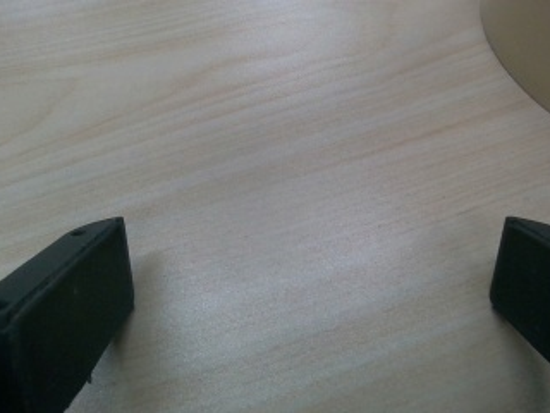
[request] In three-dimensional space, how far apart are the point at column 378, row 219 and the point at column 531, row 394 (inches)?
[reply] 2.5 inches
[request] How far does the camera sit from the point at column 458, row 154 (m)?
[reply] 0.134 meters
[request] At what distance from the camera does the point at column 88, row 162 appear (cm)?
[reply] 13.0 centimeters
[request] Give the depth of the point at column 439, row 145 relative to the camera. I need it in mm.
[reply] 136 millimeters
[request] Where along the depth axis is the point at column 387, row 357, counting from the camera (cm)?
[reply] 10.5 centimeters
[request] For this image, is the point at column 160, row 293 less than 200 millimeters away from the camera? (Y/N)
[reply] Y
